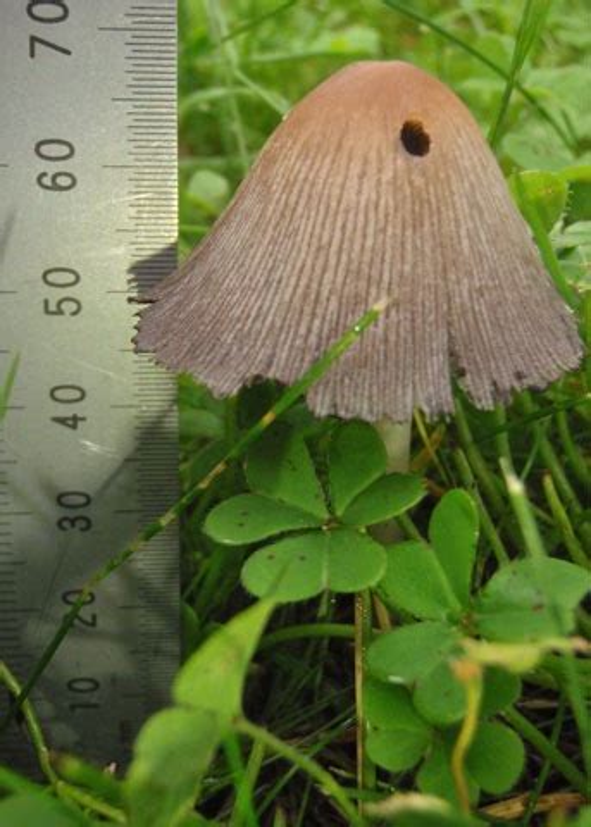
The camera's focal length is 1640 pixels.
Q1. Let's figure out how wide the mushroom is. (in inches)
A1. 1.3

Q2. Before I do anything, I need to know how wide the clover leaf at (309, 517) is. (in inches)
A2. 0.7

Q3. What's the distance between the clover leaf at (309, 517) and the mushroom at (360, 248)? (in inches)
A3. 1.0

